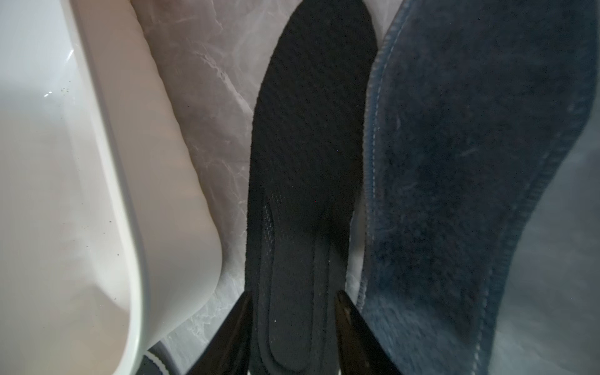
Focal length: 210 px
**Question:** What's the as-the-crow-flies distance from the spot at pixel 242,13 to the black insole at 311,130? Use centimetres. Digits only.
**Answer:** 11.2

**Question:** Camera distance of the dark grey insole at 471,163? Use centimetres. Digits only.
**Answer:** 9.6

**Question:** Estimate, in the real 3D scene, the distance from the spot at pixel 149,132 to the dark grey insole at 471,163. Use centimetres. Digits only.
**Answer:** 18.1

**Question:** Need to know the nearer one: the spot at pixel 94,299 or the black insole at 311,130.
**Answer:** black insole at 311,130

